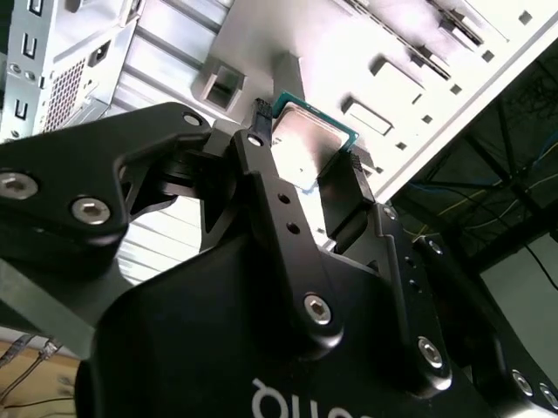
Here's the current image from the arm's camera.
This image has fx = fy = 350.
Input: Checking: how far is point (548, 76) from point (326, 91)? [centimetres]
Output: About 127cm.
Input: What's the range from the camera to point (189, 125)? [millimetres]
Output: That's 106mm.
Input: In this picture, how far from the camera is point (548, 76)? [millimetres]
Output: Estimated at 1187mm.
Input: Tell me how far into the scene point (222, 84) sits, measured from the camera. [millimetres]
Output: Its depth is about 334mm.
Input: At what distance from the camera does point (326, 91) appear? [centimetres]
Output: Approximately 35cm.
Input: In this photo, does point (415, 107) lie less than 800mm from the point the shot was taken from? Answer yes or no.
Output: yes
